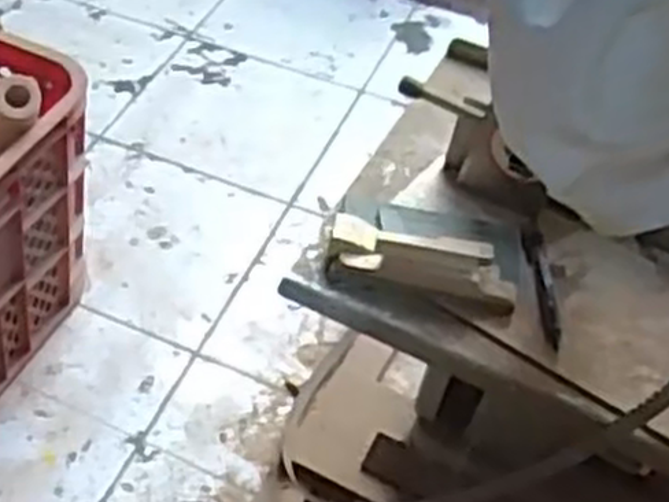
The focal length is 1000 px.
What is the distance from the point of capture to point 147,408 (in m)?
1.115

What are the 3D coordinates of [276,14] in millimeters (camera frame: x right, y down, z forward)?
(-103, -401, 1725)

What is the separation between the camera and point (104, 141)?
144.1cm

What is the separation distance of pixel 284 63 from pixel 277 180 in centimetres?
28.3

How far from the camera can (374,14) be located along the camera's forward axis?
69.82 inches

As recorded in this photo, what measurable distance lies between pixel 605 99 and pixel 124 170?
872mm

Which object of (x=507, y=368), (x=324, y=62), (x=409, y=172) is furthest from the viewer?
(x=324, y=62)

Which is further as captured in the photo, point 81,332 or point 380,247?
point 81,332

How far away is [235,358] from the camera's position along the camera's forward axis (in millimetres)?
1188

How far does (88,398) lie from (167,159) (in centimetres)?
44.5

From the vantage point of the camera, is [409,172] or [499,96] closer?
[499,96]

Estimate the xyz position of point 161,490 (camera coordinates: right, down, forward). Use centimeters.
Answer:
(-18.2, 25.2, 103.9)

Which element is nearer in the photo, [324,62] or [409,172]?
[409,172]

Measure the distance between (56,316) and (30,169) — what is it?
0.845 feet

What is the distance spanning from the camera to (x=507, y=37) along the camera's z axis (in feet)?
2.107

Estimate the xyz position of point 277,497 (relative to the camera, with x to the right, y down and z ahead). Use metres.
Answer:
(-0.059, 0.248, 1.013)

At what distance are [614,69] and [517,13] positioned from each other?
7.0 centimetres

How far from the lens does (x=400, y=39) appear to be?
170.2cm

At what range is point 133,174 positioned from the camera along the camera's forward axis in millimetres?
1395

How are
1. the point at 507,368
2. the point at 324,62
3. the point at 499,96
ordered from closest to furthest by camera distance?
the point at 499,96 → the point at 507,368 → the point at 324,62

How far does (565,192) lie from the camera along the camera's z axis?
713 millimetres

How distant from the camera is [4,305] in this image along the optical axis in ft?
3.373

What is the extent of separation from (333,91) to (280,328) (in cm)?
49.6
